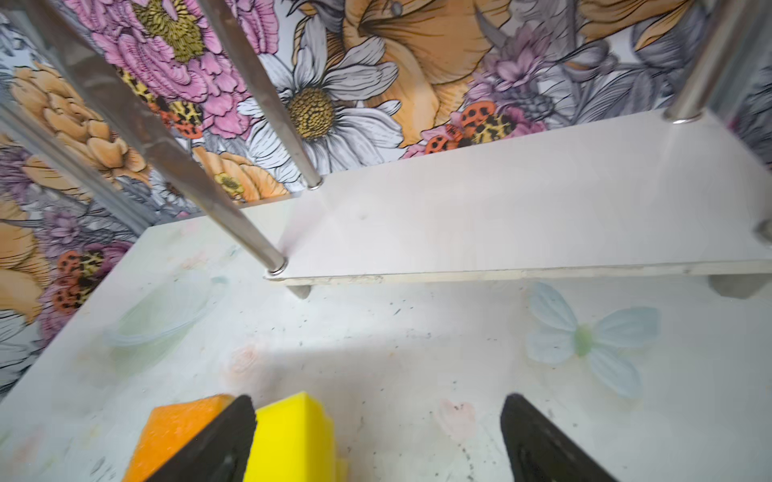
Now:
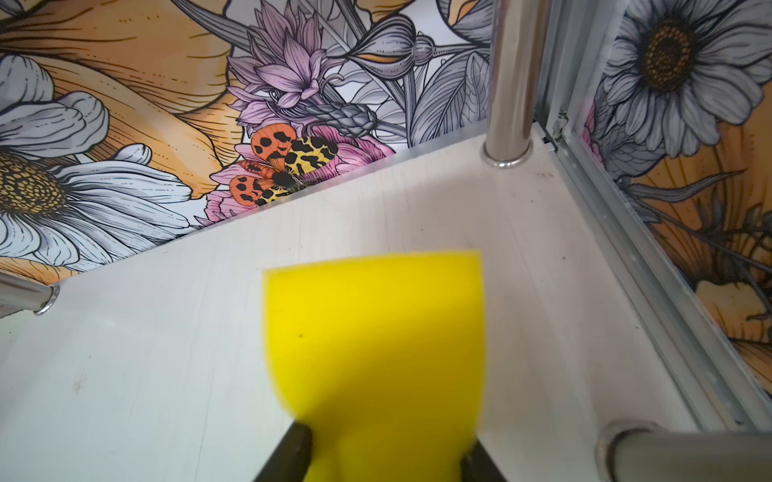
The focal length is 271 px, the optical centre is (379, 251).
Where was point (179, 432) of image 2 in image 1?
[450, 238]
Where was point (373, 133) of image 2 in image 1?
[546, 119]
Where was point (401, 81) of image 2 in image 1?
[584, 84]
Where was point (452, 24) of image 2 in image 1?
[637, 50]
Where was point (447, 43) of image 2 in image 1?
[628, 62]
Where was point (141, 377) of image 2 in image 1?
[408, 218]
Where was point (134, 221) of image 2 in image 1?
[351, 157]
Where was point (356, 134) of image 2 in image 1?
[534, 118]
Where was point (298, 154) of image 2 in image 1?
[486, 127]
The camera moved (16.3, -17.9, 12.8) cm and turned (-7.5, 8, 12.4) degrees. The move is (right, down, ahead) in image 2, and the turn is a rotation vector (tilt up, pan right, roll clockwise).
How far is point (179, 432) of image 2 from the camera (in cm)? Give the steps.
In image 1: (450, 238)
Lens distortion: small, but non-square pixels can throw off triangulation
Depth by eye ≈ 18.1 cm
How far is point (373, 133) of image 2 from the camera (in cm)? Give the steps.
In image 1: (546, 119)
Lens distortion: small
Corrected for the turn = (546, 119) rotated by (7.5, -8, -12.4) degrees = (474, 53)
Parallax in x = 474 - 373 = 101 px
Pixels from centre = 474 - 379 = 95 px
Depth = (focal length · move right - pixels from centre · move ahead) / parallax = (271 · 16.3 - 95 · 12.8) / 101 = (4417.3 - 1216) / 101 = 3201.3 / 101 = 31.7 cm
